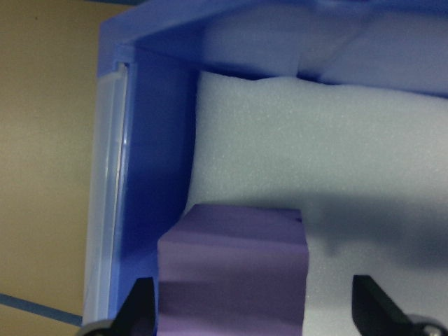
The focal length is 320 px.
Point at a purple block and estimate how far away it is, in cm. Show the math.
Position in the image: (232, 274)
Endpoints: (158, 270), (306, 271)
Size in pixels = √((306 - 158)² + (271 - 270)²) = 148 px
Actual size ≈ 5.8 cm
Depth = focal length × actual size / size in pixels = 320 × 5.8 / 148 = 12.5 cm
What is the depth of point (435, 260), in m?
0.173
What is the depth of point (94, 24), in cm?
21.3
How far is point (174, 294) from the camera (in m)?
0.131
